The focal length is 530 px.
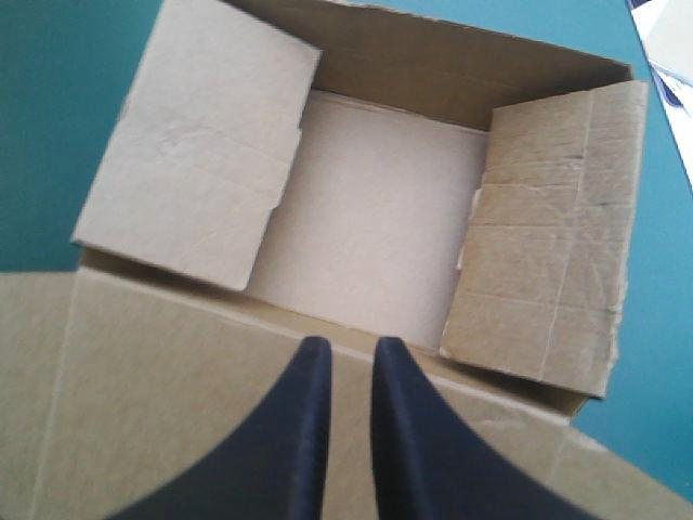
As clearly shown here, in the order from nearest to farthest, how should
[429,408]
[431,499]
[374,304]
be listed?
[431,499] → [429,408] → [374,304]

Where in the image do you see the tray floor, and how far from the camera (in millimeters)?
(368, 217), 398 millimeters

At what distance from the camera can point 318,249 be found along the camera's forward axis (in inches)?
15.35

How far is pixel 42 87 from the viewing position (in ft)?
1.437

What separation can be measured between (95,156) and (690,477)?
47.4cm

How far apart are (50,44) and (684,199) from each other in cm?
50.4

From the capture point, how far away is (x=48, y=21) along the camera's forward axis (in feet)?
1.477

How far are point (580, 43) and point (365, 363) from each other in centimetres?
30.7

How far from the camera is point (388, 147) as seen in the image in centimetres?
40.8

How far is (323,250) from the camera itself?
390 millimetres

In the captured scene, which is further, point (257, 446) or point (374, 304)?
point (374, 304)

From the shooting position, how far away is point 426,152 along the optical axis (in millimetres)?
406

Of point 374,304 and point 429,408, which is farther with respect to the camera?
point 374,304

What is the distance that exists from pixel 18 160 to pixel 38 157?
0.050 ft

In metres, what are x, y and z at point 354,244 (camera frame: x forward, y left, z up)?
(0.390, -0.007, -0.007)

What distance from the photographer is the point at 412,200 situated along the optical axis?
1.311ft

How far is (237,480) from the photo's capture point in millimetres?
67

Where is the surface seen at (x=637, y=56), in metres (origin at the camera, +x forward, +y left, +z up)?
(0.407, -0.220, 0.134)
